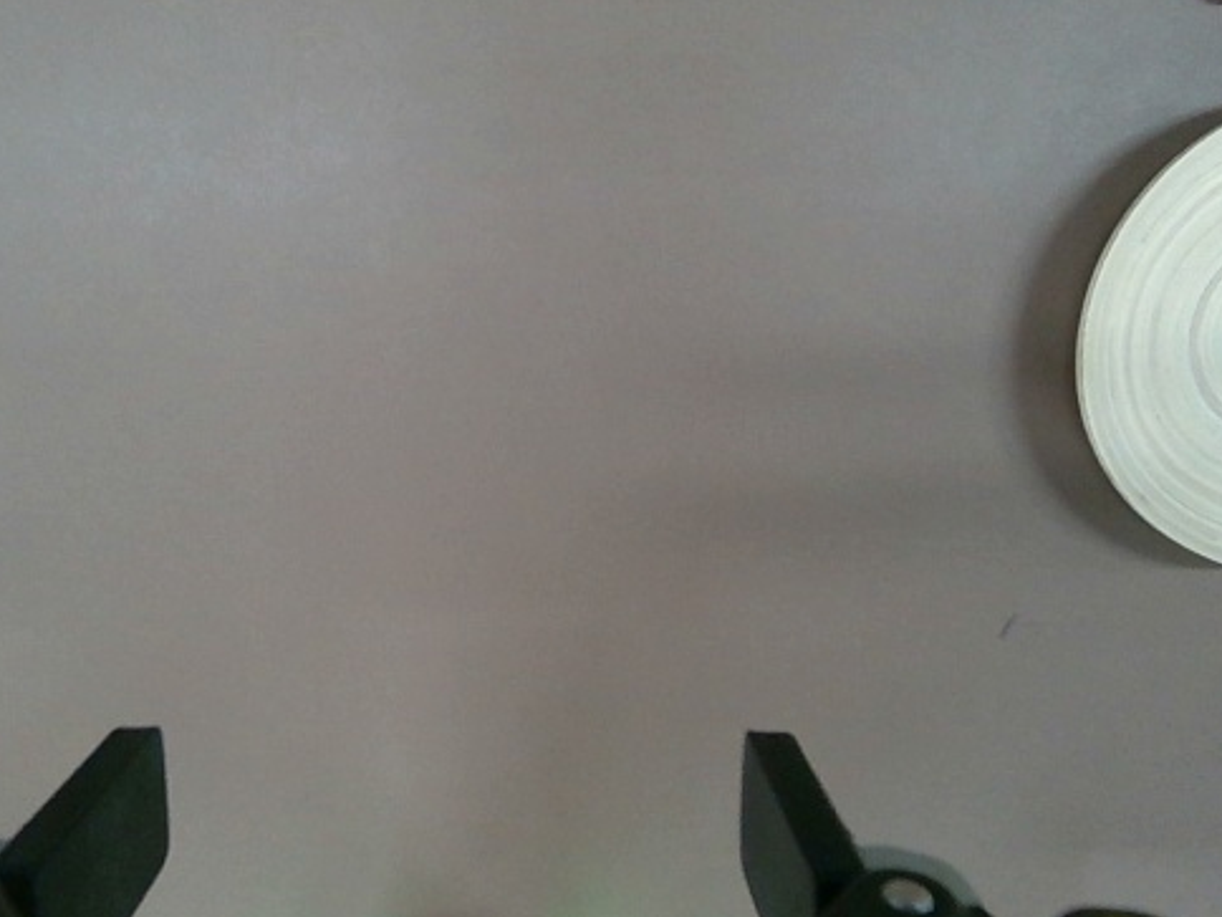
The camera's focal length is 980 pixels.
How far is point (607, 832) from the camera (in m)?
0.698
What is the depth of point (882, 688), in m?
0.676
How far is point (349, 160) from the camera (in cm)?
61.5
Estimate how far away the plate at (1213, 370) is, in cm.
61.3
